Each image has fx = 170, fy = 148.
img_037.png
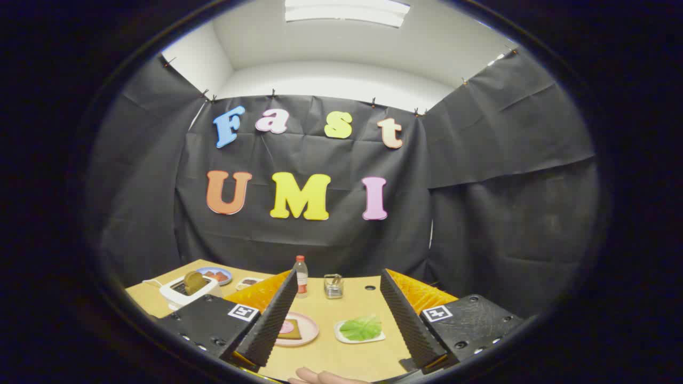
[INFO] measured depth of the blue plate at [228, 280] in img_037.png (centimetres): 52.7
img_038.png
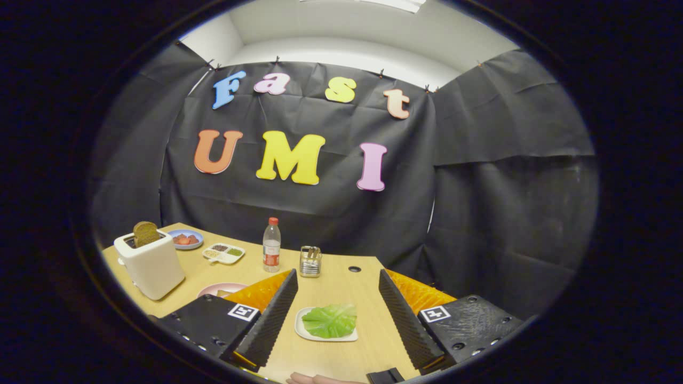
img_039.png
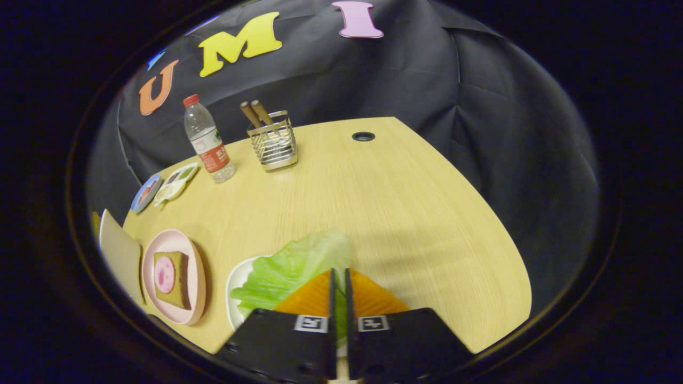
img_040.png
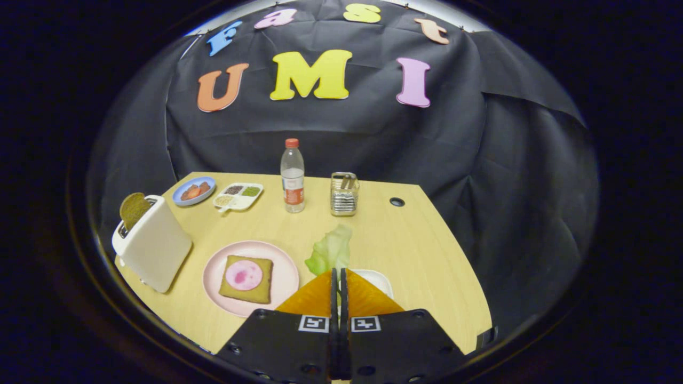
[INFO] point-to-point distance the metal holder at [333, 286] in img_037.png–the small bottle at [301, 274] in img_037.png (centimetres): 15.0
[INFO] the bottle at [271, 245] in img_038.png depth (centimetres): 51.5
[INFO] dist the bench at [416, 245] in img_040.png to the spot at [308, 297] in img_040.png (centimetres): 39.2
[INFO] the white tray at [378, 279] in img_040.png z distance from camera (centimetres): 30.6
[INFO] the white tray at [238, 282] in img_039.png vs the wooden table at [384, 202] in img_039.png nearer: white tray
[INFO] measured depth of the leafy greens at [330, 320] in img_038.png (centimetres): 31.3
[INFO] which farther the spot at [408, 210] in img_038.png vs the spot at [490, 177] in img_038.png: spot at [408, 210] in img_038.png
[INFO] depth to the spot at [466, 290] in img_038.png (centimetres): 54.3
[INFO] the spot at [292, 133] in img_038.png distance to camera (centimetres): 86.5
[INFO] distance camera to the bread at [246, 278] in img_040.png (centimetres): 24.4
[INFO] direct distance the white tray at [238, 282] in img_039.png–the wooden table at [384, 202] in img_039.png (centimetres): 23.2
